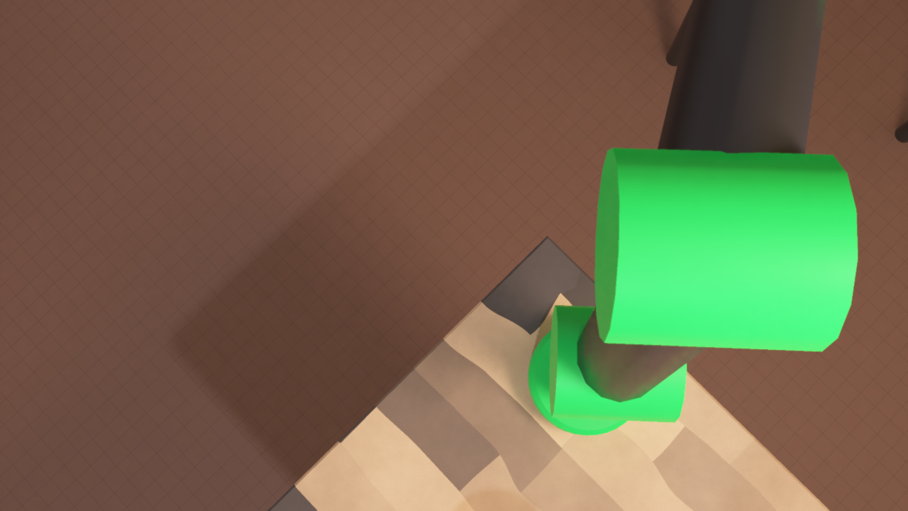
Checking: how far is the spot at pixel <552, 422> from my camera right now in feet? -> 2.4
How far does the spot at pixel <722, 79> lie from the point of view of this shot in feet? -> 1.1
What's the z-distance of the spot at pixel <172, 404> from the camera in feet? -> 4.8
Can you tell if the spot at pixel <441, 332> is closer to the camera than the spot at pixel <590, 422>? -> no
